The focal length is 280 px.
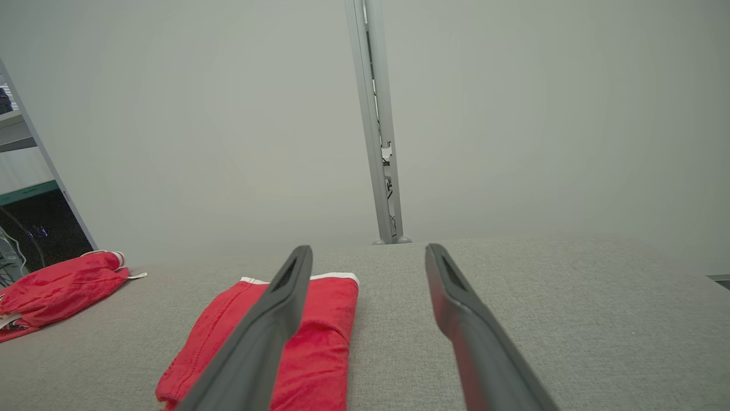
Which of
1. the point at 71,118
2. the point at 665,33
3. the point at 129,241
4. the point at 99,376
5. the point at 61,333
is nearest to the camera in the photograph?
the point at 99,376

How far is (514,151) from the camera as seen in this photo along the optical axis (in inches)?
26.03

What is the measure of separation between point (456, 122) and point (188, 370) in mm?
667

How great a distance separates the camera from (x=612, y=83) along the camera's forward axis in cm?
57.6

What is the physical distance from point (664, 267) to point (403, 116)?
538 mm

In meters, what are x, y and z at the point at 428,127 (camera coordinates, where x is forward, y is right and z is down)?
(0.668, 0.152, -0.239)

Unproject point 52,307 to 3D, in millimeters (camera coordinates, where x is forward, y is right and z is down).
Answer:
(382, -448, 114)

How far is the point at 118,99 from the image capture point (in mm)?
725

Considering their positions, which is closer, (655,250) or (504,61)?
(655,250)

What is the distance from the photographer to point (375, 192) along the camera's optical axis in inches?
29.44

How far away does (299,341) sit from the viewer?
0.795 ft

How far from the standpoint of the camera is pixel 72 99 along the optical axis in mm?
739

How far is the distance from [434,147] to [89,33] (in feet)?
3.00

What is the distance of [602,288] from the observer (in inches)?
11.94

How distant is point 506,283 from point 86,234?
1251mm

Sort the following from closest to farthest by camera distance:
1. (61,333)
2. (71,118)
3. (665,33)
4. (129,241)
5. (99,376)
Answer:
(99,376) < (61,333) < (665,33) < (71,118) < (129,241)

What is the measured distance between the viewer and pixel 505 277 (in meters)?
0.34

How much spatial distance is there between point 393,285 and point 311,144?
1.596ft

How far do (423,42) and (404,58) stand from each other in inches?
1.94

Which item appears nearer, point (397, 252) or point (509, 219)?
point (397, 252)

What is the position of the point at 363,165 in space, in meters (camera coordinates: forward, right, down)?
(0.719, -0.004, -0.159)

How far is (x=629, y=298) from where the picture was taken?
284 millimetres

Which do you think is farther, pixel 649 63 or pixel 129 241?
pixel 129 241
